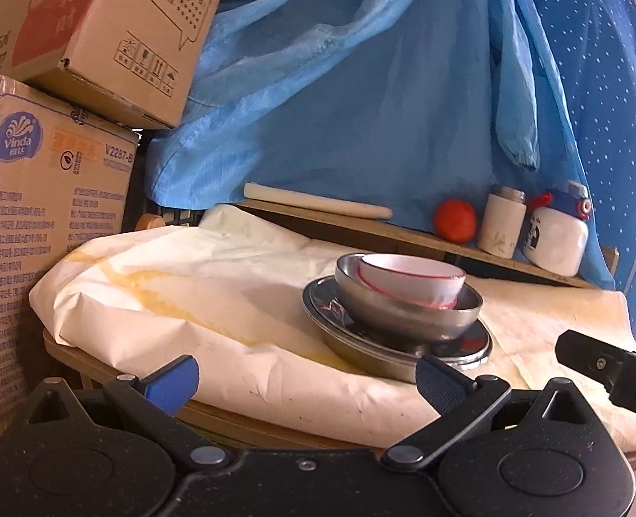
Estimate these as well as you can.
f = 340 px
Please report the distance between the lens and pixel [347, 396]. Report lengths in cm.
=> Approximately 17.1 centimeters.
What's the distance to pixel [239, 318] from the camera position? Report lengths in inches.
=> Estimated at 9.9 inches.
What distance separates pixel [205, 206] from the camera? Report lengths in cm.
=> Its depth is about 44.8 centimeters.
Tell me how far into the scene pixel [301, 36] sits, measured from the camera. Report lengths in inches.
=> The depth is 12.9 inches.
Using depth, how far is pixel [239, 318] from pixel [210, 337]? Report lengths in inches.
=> Roughly 2.3 inches in a straight line.
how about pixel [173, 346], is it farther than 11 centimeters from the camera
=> Yes.
